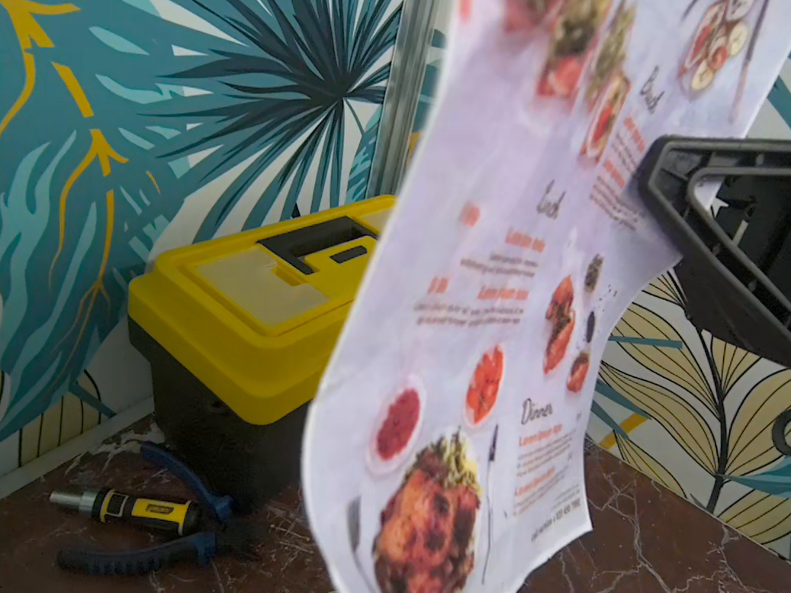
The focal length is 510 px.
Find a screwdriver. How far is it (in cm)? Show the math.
Position in the image: (168, 517)
Edge pixels: (51, 499), (199, 521)
Size in pixels = √((199 − 51)² + (521 − 499)²) = 150 px
True size ≈ 12.0 cm
Depth = focal length × true size ÷ size in pixels = 510 × 12.0 ÷ 150 = 40.8 cm
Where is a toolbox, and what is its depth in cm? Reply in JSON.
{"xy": [240, 304], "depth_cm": 39.6}
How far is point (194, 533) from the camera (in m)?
0.414
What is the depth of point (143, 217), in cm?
46.7
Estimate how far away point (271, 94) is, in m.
0.532
